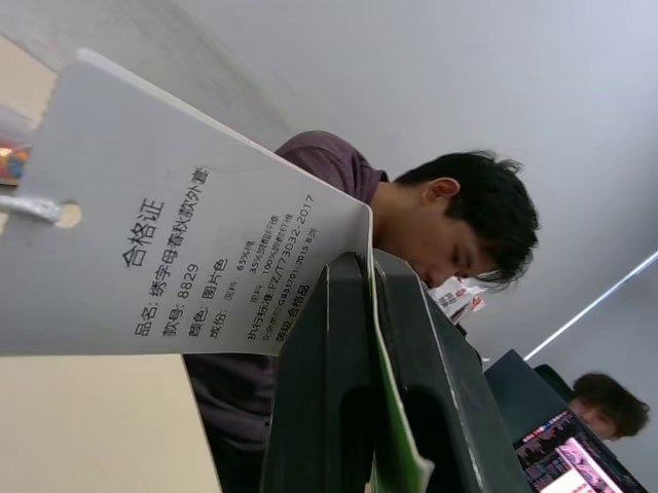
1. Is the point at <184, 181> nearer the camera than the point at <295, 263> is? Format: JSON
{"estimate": true}
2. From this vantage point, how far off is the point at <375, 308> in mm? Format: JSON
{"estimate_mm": 68}
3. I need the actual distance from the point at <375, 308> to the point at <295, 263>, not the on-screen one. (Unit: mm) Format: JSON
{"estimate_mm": 30}
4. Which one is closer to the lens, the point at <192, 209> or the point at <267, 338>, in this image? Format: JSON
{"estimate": "point at <192, 209>"}
